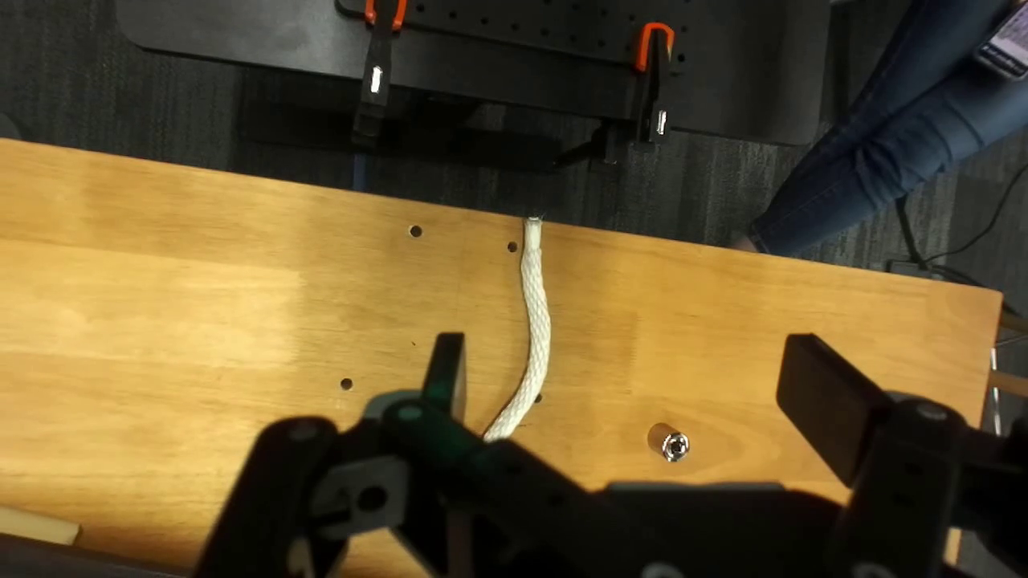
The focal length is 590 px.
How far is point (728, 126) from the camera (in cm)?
53.9
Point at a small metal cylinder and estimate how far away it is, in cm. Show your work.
Pixel: (669, 442)
Edge pixels: (649, 430), (685, 454)
Apparent size = √((685 − 649)² + (454 − 430)²) = 43 px
True size ≈ 3.6 cm
Depth = focal length × true size / apparent size = 590 × 3.6 / 43 = 49.4 cm
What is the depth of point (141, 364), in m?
0.43
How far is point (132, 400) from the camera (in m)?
0.43
